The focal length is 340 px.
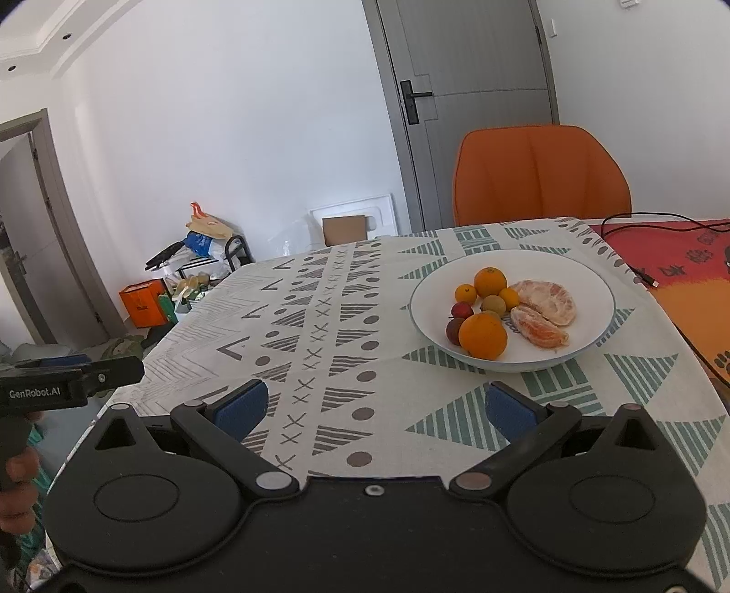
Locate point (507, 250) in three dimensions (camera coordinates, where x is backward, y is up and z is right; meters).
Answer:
(-0.389, 0.062, 0.161)

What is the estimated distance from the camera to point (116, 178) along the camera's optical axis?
179.2cm

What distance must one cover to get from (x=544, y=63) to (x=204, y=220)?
2097 mm

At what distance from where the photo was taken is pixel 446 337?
31.3 cm

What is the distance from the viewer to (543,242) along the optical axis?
0.470 m

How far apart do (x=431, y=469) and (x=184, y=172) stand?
2.175 meters

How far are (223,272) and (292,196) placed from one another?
1.973 feet

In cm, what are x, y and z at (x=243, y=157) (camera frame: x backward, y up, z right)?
(-170.4, 81.9, -74.4)

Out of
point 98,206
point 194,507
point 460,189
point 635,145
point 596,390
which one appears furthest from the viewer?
point 98,206

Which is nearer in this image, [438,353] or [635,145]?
[438,353]

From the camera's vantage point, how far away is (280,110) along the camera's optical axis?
155.5 cm

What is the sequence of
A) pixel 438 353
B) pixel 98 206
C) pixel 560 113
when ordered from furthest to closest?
pixel 98 206 → pixel 560 113 → pixel 438 353

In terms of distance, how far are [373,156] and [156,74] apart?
4.994 ft

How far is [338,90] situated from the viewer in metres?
1.482

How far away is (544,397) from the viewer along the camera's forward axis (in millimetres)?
243

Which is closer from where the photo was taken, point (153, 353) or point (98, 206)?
point (153, 353)

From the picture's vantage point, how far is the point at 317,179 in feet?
5.707

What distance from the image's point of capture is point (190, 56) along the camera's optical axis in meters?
1.378

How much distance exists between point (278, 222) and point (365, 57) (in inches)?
41.09

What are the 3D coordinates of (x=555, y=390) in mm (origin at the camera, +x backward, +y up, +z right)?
(-247, -73, 148)

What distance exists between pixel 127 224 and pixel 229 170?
101.7 cm

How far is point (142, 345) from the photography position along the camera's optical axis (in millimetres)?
2016

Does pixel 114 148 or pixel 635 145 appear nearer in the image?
pixel 635 145
